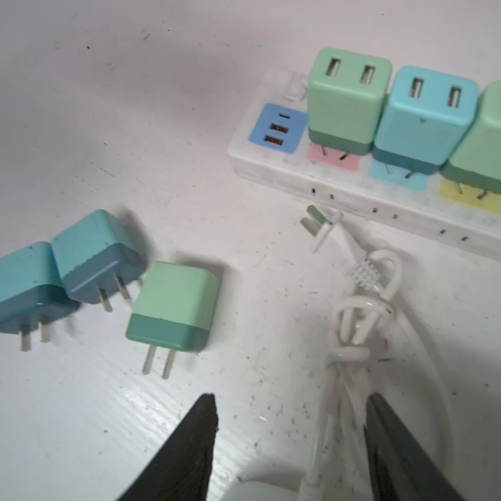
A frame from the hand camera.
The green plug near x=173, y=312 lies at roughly 0.162m from the camera.
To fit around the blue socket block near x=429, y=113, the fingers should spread 0.039m.
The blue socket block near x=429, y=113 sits 0.134m from the camera.
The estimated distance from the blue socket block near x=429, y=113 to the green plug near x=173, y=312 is 0.166m.
